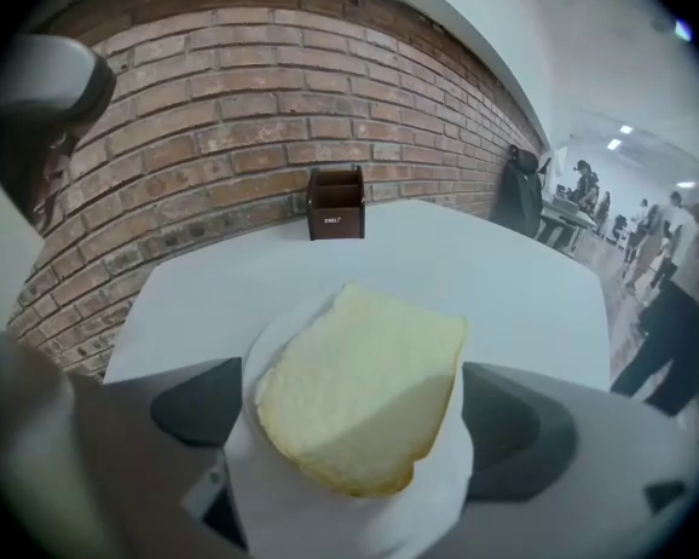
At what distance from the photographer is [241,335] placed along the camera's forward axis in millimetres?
166

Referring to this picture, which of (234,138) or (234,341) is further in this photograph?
(234,138)

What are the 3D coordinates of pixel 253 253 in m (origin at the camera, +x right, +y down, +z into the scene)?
(-0.174, -0.047, 0.308)

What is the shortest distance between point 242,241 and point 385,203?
41.9 centimetres

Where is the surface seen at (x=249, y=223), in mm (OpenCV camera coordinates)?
(-229, -129, 381)

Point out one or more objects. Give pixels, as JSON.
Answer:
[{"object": "plate", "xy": [269, 339]}]

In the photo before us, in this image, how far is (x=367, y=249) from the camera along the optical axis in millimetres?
294

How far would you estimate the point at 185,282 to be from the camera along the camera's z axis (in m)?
0.244

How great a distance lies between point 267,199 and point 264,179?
4.4cm

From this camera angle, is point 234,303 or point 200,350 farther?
point 234,303

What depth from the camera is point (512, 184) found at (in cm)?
88.4

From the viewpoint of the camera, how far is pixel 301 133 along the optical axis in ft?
1.110

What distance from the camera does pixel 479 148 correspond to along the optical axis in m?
0.672

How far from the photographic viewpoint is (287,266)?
26.4 centimetres

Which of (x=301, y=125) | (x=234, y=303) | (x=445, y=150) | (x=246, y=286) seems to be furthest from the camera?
(x=445, y=150)

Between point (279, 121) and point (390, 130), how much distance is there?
309mm

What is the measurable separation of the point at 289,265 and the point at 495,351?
0.898ft

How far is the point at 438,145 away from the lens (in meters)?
0.544
